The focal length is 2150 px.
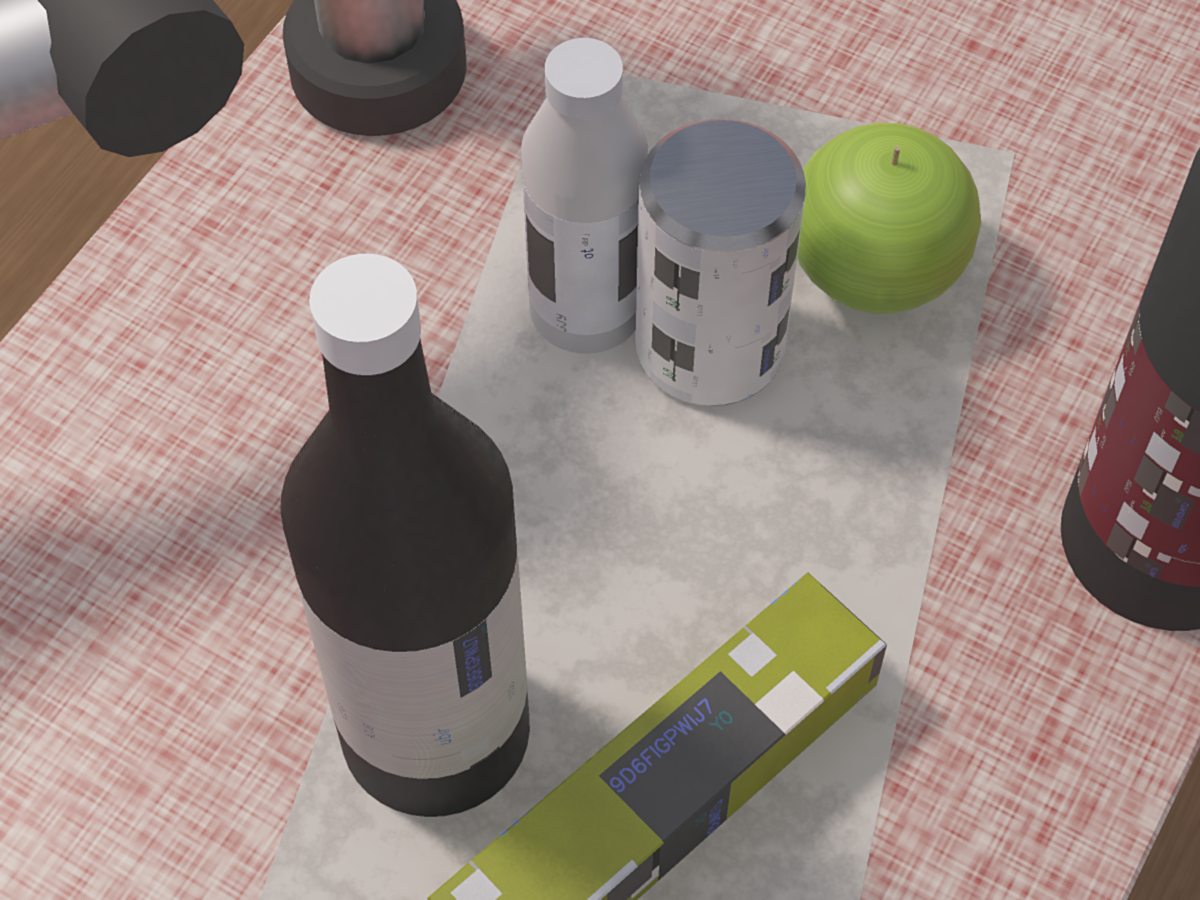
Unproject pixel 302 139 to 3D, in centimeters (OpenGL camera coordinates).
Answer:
(-14.0, 14.7, -101.5)

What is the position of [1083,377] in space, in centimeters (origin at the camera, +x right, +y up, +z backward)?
(21.3, 3.2, -94.6)

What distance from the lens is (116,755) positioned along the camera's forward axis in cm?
85.5

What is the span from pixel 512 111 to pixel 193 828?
0.378 m

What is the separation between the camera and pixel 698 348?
0.896 m

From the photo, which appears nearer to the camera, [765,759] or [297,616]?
[765,759]

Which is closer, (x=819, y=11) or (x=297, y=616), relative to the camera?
(x=297, y=616)

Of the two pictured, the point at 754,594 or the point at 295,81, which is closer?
the point at 754,594

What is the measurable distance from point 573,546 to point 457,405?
0.284 ft

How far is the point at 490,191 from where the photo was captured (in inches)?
39.33

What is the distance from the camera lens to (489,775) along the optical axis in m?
0.826

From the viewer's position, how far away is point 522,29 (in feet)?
3.444

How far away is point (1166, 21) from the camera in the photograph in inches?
41.41

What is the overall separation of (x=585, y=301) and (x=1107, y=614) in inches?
10.01

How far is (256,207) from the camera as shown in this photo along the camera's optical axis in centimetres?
99.4

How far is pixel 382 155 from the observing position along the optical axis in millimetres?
1010

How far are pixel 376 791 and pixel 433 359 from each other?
0.209 metres
